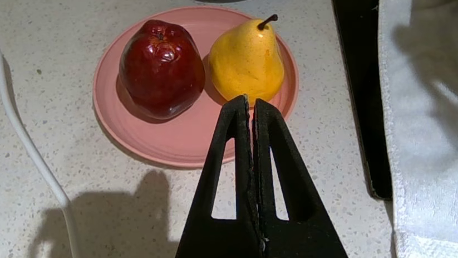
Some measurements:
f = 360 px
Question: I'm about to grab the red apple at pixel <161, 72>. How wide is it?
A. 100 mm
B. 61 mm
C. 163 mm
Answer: B

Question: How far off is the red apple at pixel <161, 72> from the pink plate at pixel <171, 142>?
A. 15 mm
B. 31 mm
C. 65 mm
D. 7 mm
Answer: C

